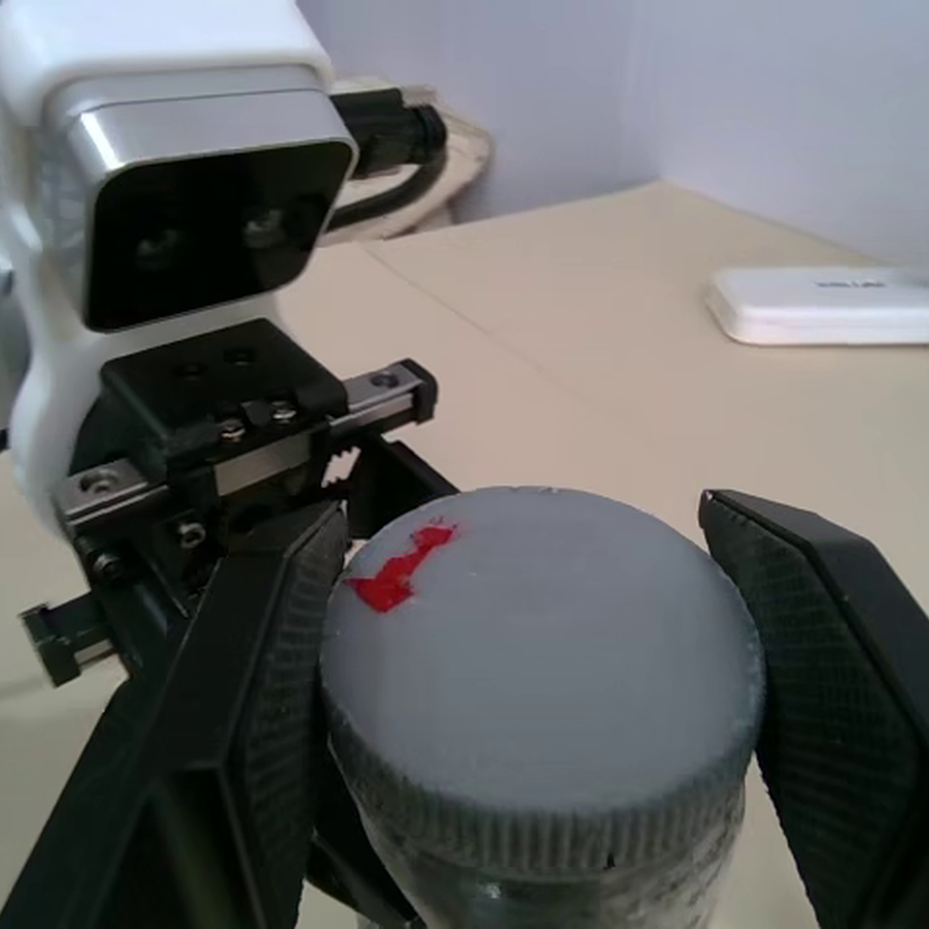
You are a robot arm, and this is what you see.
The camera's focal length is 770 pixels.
The lid seen at (544, 668) — how wide is it in reality?
A: 3 cm
B: 4 cm
Answer: B
